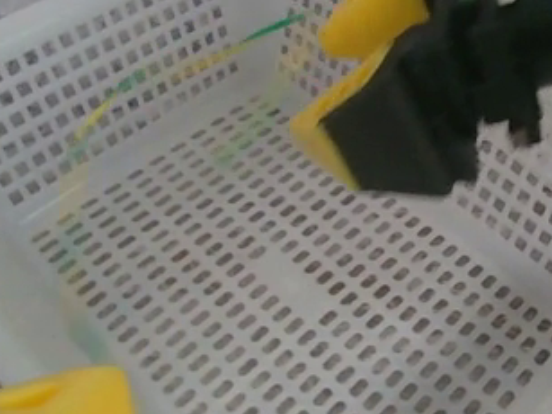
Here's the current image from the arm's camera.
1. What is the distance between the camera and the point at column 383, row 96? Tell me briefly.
Around 240mm.
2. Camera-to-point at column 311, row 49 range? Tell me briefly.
The depth is 443mm.
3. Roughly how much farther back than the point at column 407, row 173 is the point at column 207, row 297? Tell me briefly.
Roughly 133mm.
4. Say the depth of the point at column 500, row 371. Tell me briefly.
Somewhere near 362mm.
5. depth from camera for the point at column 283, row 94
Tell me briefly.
479mm from the camera.
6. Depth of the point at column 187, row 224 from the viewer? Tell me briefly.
About 425mm from the camera.
